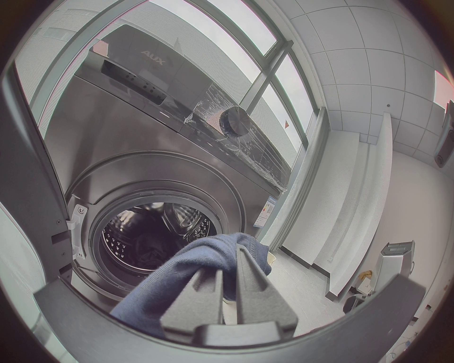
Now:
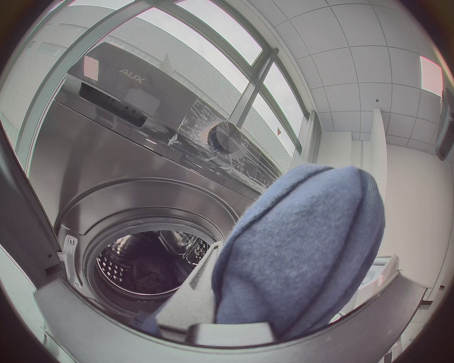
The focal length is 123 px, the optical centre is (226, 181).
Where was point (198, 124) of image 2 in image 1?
[212, 106]
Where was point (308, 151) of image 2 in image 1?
[314, 148]
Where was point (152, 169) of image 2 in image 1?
[167, 144]
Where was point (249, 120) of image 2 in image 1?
[258, 110]
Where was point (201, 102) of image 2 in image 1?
[215, 87]
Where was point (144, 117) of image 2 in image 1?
[163, 96]
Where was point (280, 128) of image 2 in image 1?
[288, 121]
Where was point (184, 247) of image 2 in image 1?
[185, 228]
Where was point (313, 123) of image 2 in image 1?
[322, 119]
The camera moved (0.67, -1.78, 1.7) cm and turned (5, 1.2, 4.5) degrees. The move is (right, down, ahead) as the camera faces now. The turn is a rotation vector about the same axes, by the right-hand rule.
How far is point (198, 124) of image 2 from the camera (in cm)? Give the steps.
In image 1: (212, 106)
Lens distortion: too large to triangulate
Depth by eye: about 18.4 cm
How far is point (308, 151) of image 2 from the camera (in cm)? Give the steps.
In image 1: (314, 148)
Lens distortion: too large to triangulate
Depth by eye: about 183.2 cm
